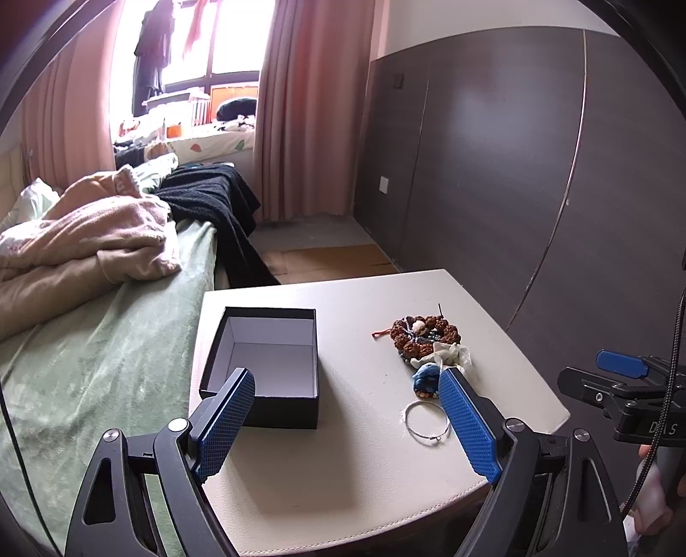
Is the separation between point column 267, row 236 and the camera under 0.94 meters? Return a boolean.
false
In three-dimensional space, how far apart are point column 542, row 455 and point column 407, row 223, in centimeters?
approx. 123.3 centimeters
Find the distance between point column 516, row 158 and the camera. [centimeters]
approx. 56.6 centimeters
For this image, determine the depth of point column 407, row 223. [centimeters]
approx. 119.3 centimeters
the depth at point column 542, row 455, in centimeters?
approx. 5.3 centimeters
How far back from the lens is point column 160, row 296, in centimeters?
approx. 35.5 centimeters
